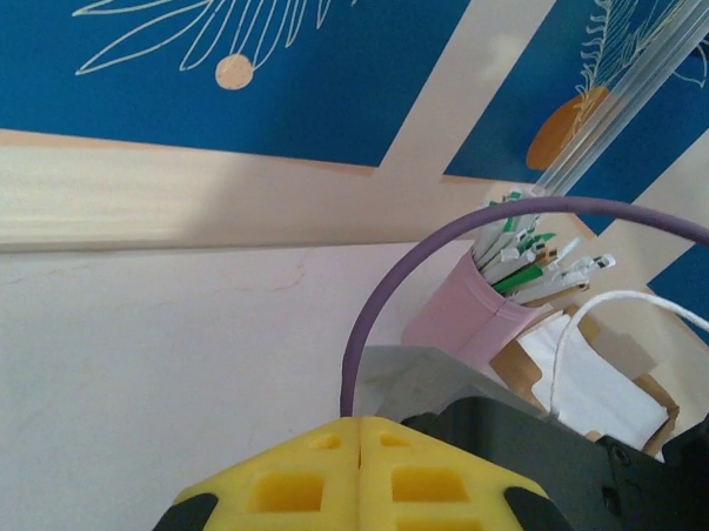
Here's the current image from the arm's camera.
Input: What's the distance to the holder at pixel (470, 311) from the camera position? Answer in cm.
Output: 49.5 centimeters
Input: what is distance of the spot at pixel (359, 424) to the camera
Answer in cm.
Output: 8.6 centimeters
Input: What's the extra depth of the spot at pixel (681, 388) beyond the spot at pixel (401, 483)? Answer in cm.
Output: 63.6 centimeters
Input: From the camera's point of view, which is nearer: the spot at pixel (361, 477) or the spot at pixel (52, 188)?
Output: the spot at pixel (361, 477)
